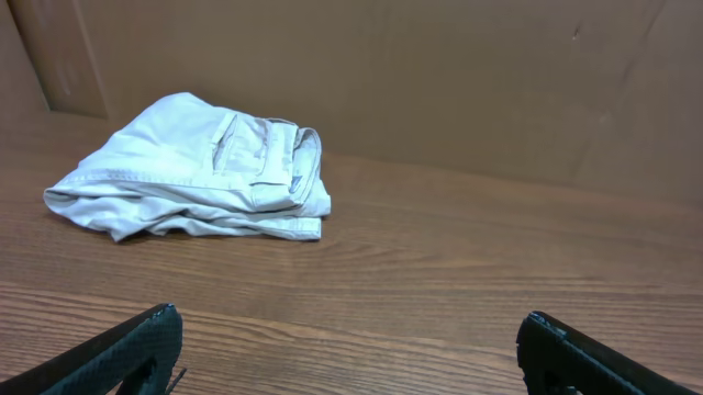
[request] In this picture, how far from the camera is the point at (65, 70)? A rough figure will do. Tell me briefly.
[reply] Roughly 0.57 m from the viewpoint.
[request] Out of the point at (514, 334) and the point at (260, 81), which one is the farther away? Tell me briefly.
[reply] The point at (260, 81), I'd say.
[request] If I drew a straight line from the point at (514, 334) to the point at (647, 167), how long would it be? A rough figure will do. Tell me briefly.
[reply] Around 0.49 m, point to point.
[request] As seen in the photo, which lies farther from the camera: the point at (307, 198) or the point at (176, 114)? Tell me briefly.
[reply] The point at (176, 114), I'd say.
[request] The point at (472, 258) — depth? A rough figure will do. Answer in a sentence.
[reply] The depth is 0.41 m.
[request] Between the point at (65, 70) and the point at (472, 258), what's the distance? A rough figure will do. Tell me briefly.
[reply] Best guess: 0.68 m.
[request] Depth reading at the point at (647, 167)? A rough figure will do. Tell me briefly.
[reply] Roughly 0.60 m from the viewpoint.
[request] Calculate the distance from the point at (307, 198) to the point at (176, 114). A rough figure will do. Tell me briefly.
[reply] About 0.24 m.
